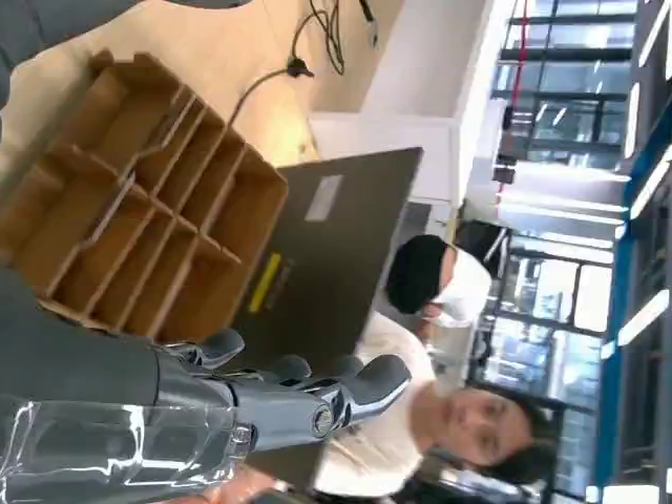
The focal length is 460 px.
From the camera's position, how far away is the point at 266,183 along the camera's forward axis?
1.460ft

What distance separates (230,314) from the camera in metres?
0.39

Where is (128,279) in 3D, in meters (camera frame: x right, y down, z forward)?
(-0.159, 0.021, 0.335)

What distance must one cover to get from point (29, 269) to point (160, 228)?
0.10m

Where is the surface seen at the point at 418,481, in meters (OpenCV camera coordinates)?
(0.376, 1.061, 2.123)

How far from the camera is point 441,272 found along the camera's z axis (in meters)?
2.29

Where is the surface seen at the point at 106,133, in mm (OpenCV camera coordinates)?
(-192, -99, 364)

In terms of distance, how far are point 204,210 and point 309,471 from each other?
23.2 cm

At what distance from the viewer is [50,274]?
29.6 centimetres

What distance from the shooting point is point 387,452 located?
3.194 ft

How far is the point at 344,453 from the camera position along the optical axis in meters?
0.96

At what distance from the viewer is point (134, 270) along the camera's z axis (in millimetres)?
337

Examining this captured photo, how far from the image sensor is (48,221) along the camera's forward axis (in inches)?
12.96

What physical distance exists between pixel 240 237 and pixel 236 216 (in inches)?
0.94

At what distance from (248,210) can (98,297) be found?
17.2cm

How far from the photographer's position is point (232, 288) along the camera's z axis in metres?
0.40
